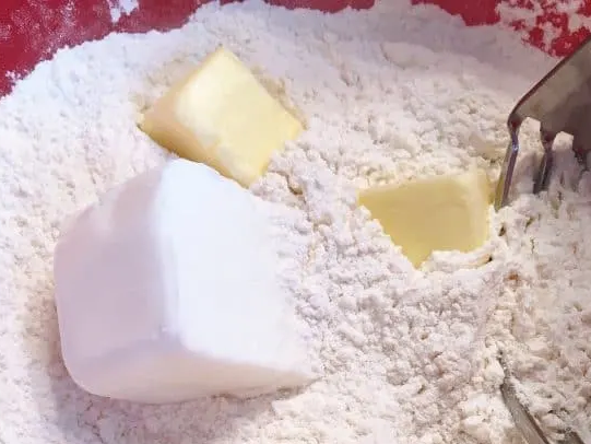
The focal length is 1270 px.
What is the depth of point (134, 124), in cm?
27.7
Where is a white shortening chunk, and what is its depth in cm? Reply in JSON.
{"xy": [174, 291], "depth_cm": 23.8}
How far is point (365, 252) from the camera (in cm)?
26.0
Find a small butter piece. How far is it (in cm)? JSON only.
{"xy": [222, 119], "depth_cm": 26.9}
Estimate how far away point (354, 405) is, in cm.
25.6
